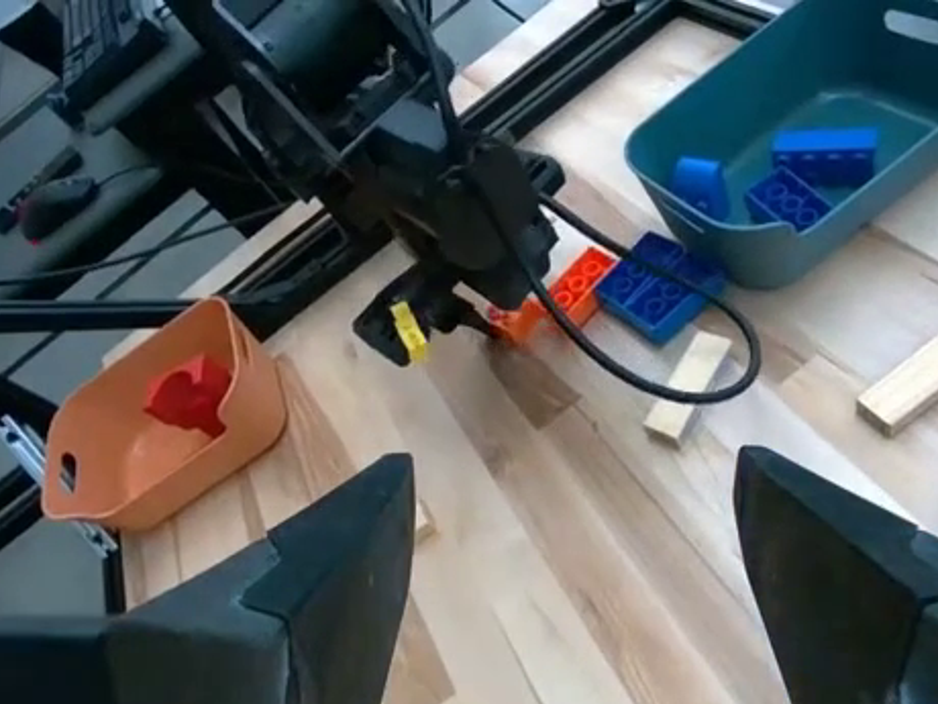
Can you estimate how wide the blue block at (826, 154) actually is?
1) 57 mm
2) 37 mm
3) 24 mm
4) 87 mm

2

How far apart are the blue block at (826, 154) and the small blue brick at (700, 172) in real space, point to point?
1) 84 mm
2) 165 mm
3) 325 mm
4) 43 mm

1

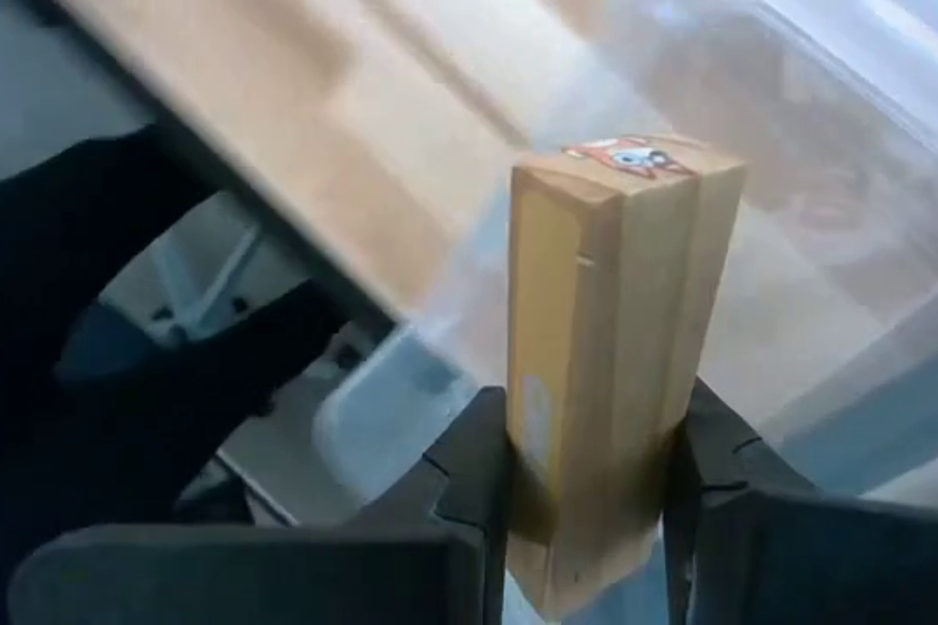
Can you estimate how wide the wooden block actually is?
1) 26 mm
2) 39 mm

1

